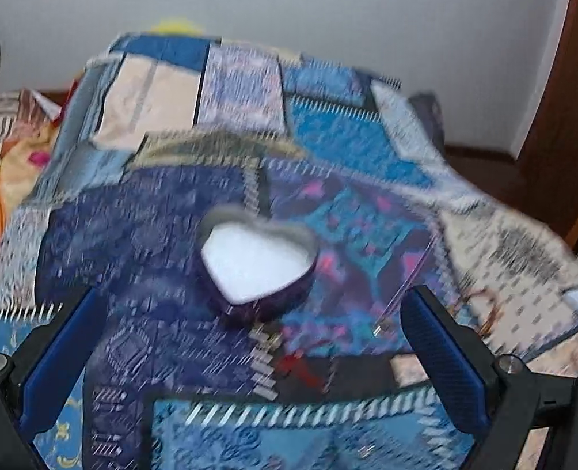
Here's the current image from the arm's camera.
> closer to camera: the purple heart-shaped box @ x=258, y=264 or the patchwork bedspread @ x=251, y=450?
patchwork bedspread
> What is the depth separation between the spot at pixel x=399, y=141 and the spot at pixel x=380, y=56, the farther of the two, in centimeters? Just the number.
74.9
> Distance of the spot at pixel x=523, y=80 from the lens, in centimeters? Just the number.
164.3
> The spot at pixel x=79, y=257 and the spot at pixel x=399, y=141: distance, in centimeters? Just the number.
63.9
